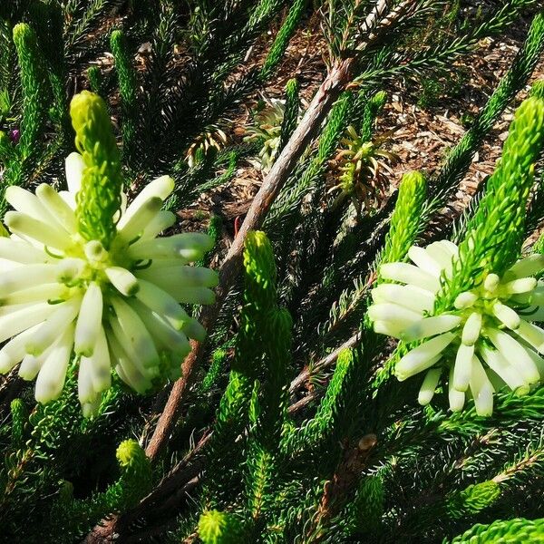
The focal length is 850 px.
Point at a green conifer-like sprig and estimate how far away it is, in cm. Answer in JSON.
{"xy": [97, 169], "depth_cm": 22.4}
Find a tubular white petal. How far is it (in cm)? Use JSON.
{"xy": [173, 247], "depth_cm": 25.2}
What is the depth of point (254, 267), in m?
0.271
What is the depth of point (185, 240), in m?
0.253
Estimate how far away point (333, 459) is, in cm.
29.8
